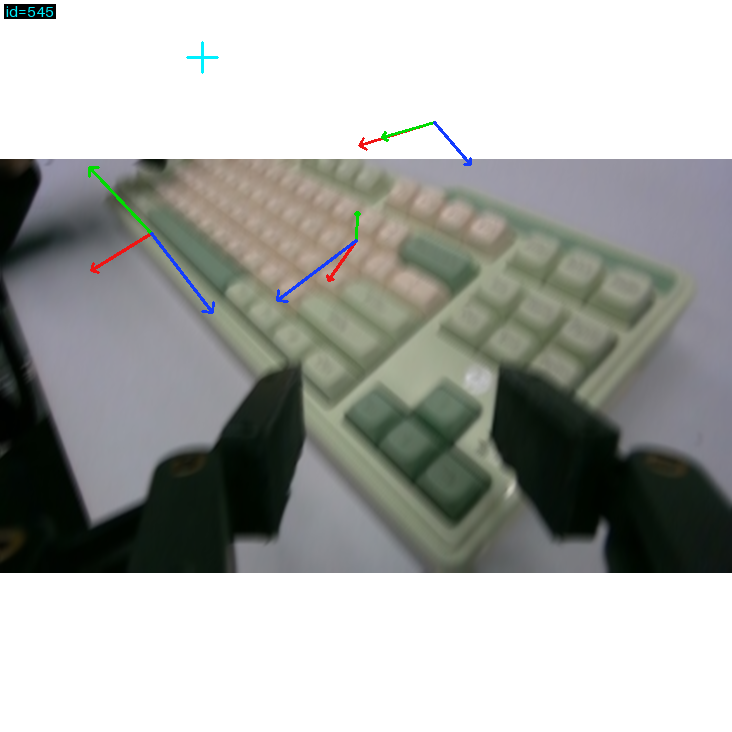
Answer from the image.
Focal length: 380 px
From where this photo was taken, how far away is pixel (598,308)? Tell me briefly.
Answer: The camera sees pixel (598,308) at a depth of 0.150 m.
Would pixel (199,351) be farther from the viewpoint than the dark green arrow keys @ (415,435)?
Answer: yes
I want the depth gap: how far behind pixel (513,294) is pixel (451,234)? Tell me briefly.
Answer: The camera's distance to pixel (451,234) is greater than its distance to pixel (513,294) by 0.032 m.
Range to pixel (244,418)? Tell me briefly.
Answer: The z-distance from the camera to pixel (244,418) is 0.073 m.
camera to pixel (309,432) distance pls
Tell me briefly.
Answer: The z-distance from the camera to pixel (309,432) is 0.158 m.
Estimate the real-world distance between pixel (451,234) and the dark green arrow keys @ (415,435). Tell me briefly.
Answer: The real-world distance between pixel (451,234) and the dark green arrow keys @ (415,435) is approximately 0.109 m.
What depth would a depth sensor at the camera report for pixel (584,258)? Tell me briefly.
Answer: Looking through the camera, pixel (584,258) is about 0.156 m away.
